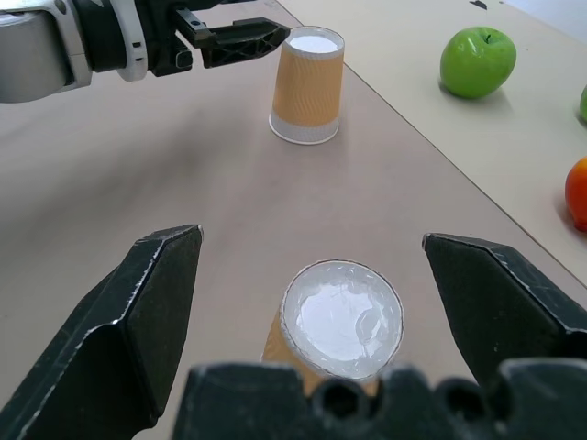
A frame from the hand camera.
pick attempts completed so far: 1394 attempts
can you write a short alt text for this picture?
a robot gripper hovers over a tabletop with upside-down paper cups and some fruit nearby.
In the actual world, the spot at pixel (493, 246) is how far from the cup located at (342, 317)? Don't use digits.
Nine centimetres
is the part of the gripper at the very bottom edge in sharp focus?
no, it's blurry
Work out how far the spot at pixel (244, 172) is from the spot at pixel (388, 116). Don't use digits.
Eighteen centimetres
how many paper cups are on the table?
two cups
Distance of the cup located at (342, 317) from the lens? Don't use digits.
Fifteen centimetres
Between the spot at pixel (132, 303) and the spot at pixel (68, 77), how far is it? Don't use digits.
Twenty-four centimetres
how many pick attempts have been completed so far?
1394 pick attempts have been completed so far.
